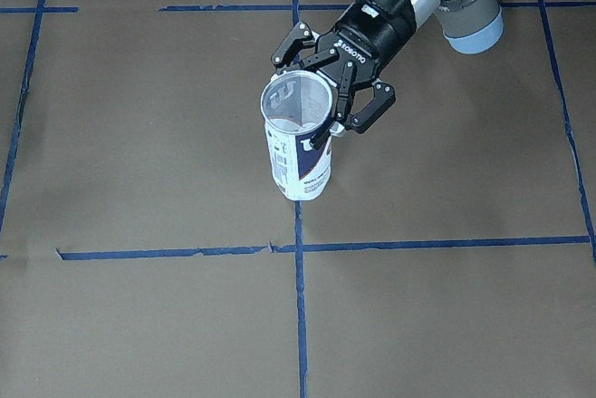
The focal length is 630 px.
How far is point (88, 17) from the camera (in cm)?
97.0
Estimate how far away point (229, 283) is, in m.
0.81
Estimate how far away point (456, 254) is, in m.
0.84
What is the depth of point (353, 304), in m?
0.81
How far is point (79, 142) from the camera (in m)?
0.88
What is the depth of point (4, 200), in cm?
84.4
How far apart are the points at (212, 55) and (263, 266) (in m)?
0.34
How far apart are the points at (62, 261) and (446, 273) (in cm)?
50.2
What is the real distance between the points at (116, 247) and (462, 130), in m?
0.51
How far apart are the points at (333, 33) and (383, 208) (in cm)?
26.8
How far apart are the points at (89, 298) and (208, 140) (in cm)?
26.2
